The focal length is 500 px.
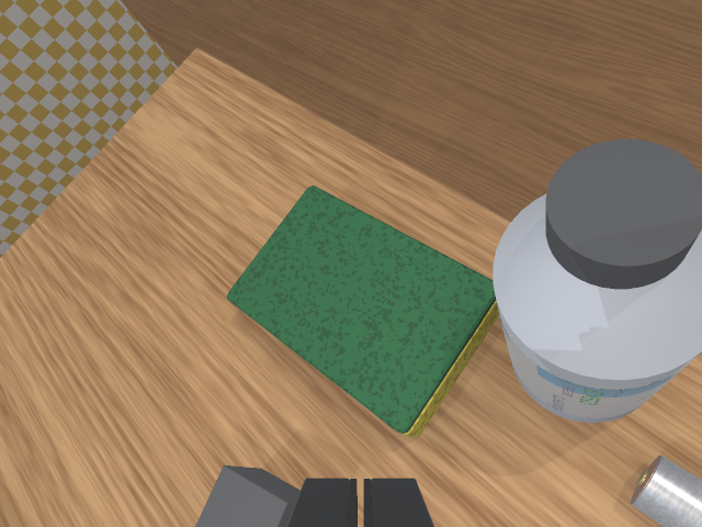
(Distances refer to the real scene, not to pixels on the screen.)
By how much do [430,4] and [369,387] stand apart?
1191mm

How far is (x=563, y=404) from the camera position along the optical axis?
18.0 cm

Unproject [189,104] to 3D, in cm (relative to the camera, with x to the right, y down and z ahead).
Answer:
(-11.9, -11.7, 37.0)

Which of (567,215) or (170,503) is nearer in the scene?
(567,215)

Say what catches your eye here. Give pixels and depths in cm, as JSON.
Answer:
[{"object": "bottle", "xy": [604, 280], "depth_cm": 10.7}, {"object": "sponge", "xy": [368, 307], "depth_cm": 22.7}, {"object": "cube", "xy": [248, 500], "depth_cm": 20.4}]

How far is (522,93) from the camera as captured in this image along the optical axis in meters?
1.004

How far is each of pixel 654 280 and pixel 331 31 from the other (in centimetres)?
130.4

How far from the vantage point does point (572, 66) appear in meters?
0.991

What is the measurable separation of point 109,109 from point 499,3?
91.8cm

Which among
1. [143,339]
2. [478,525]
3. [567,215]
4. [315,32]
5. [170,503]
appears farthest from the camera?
[315,32]

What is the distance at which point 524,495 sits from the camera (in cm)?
20.2

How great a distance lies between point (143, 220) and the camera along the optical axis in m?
0.338

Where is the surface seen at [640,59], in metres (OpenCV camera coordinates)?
(0.544, -0.383, 0.947)

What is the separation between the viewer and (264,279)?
252mm

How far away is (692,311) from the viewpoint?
0.117m

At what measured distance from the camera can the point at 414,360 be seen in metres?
0.211

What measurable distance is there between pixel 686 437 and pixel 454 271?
10.8cm

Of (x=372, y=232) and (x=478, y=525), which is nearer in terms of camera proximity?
(x=478, y=525)
